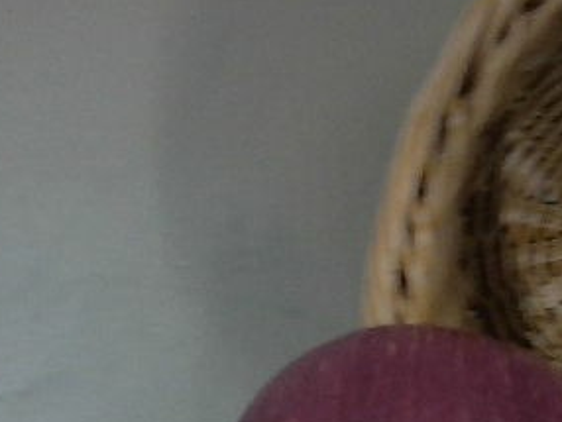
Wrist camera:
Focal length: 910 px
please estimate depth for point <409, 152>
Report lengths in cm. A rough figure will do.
~23 centimeters

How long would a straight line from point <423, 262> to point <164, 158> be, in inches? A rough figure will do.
~4 inches

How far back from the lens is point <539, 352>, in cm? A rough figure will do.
~31 centimeters

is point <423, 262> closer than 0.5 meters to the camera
yes

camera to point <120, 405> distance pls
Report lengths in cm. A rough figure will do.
~32 centimeters

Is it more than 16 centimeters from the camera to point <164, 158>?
yes

